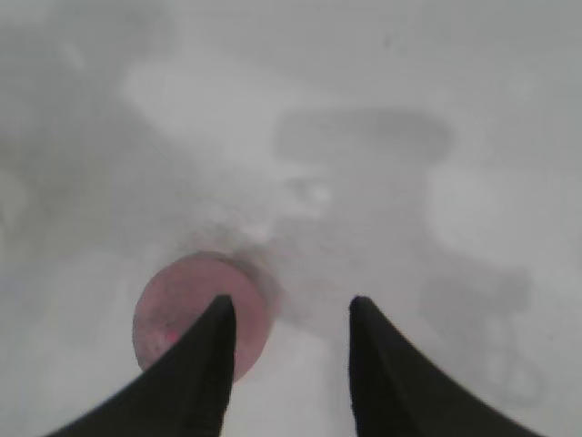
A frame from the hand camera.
Report the depth value at the spot at pixel (303,30).
Answer:
around 231 mm
Report the depth value at the spot at pixel (399,421).
Answer:
around 76 mm
Report the depth value at the spot at pixel (326,173).
Answer:
around 229 mm
Report the depth value at the spot at pixel (307,365).
Answer:
around 232 mm
Report the depth value at the spot at pixel (418,86).
Answer:
around 222 mm
